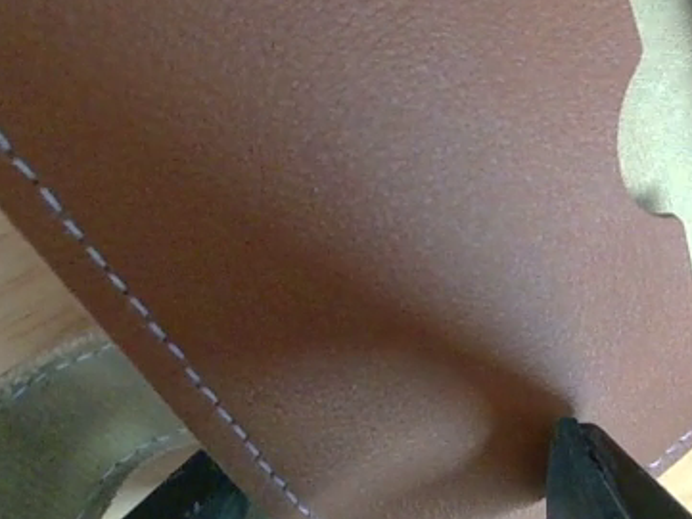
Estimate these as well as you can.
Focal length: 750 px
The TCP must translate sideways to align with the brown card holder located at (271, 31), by 1.3 centimetres to the left.
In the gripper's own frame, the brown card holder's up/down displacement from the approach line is 5.6 centimetres up.
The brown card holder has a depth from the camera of 6.6 centimetres.
